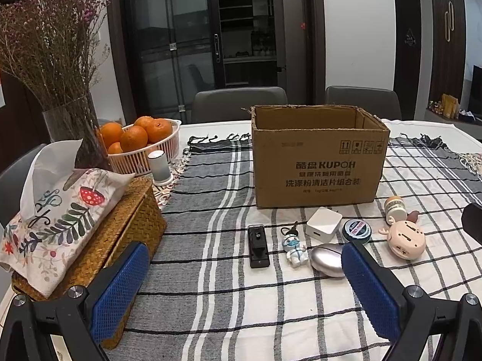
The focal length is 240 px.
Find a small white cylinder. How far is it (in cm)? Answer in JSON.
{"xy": [159, 167], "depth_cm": 49.4}
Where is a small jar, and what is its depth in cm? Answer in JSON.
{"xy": [395, 207], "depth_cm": 33.6}
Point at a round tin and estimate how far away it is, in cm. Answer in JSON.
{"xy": [357, 231], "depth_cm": 32.6}
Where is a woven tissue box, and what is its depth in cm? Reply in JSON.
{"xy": [95, 241], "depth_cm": 24.3}
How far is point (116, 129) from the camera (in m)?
0.59
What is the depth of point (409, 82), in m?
2.52
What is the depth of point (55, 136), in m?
0.34
